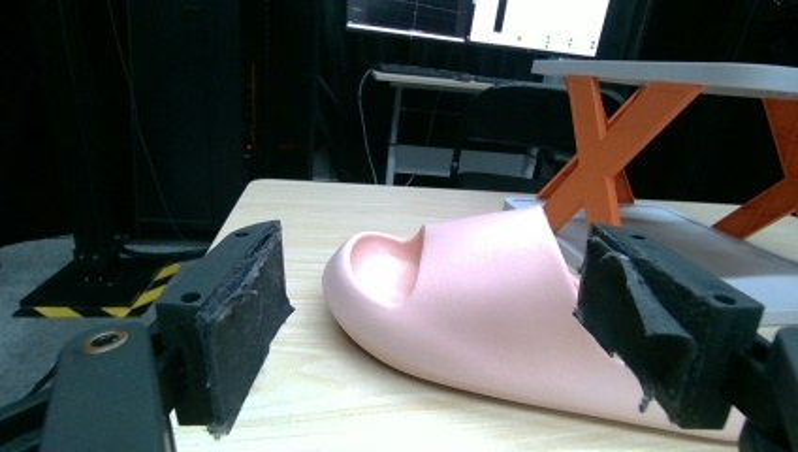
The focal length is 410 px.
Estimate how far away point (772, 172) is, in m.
1.336
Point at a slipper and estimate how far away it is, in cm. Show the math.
Pixel: (452, 298)
Edge pixels: (522, 401), (554, 238)
Size in pixels = sqrt((554 - 522)^2 + (401 - 238)^2) = 166 px
Physical size: about 8.3 cm
Distance = focal length * physical size / size in pixels = 410 * 8.3 / 166 = 20.5 cm
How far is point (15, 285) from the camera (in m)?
1.230
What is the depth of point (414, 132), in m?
2.166
